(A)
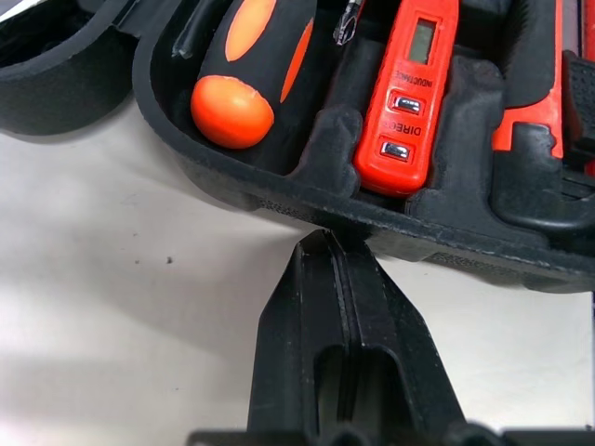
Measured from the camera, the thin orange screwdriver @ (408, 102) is 93 mm away.
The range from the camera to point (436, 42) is 99 mm.
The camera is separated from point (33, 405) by 85 mm.
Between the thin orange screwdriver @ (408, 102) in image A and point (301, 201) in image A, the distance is 42 mm.
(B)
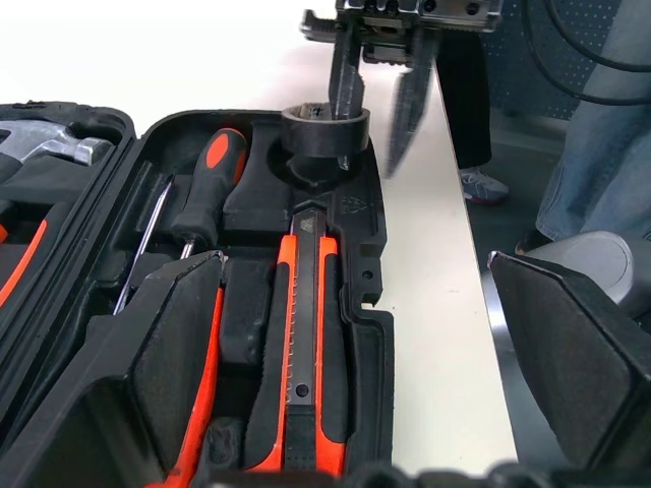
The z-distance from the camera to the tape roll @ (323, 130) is 199 mm.
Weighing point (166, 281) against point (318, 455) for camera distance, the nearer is point (166, 281).
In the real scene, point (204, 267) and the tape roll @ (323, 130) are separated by 127 mm, point to point.
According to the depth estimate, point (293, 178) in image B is 235 mm from the camera.
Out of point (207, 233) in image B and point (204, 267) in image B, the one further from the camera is point (207, 233) in image B.
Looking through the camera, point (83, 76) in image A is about 94 mm away.
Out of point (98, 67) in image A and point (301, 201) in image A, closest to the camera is point (301, 201) in image A.
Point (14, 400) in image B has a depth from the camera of 146 mm.
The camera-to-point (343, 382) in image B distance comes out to 162 mm.
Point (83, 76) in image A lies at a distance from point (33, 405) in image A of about 82 mm.
